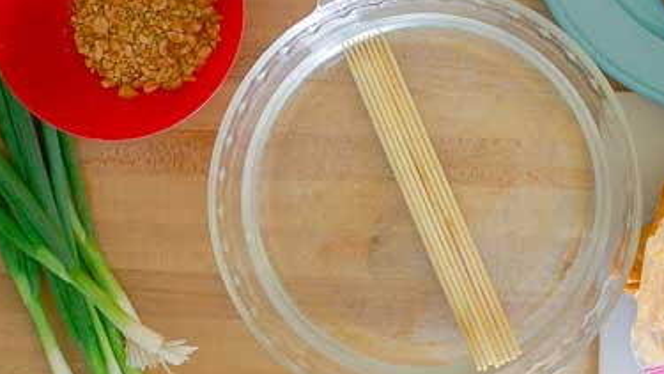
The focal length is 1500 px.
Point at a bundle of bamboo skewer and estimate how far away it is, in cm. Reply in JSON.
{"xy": [431, 202], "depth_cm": 86.8}
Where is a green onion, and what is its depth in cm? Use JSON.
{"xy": [6, 250], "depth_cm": 87.2}
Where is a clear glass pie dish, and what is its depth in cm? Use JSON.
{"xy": [358, 220], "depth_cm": 87.9}
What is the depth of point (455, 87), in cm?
88.3
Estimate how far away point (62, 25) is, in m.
0.89
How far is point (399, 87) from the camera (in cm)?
87.8
